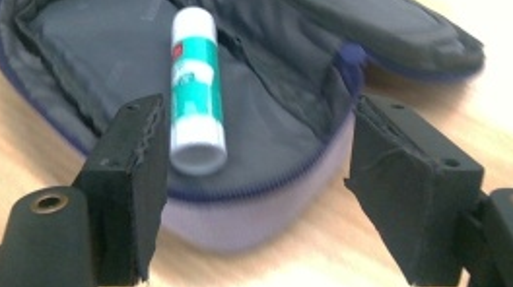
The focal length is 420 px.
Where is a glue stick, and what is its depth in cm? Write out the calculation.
Position in the image: (195, 90)
Endpoints: (171, 91), (220, 91)
Apparent span = 220 - 171 = 49 px
Actual span ≈ 2.4 cm
Distance = focal length × actual span / apparent span = 420 × 2.4 / 49 = 20.6 cm
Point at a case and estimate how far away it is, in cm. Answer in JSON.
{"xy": [76, 53], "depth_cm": 25.3}
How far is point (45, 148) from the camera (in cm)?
21.8
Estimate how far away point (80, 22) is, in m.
0.273
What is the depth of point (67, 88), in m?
0.228
